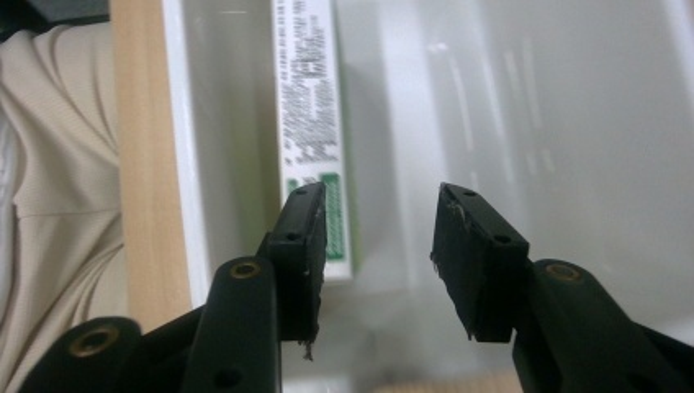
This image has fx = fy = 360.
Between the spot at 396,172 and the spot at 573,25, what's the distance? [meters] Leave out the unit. 0.17
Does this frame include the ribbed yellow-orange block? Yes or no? no
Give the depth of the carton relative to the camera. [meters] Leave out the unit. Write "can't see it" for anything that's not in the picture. 0.15
